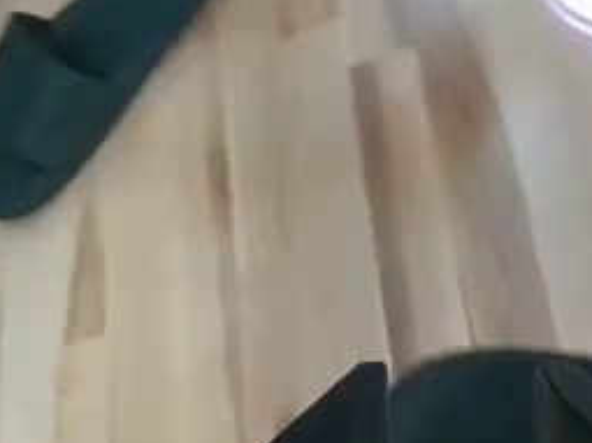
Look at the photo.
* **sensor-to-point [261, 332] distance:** 43.0 centimeters
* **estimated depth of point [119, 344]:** 46.8 centimeters
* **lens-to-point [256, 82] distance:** 48.9 centimeters
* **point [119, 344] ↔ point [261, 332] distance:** 9.5 centimeters
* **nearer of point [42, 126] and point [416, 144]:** Point [416, 144]
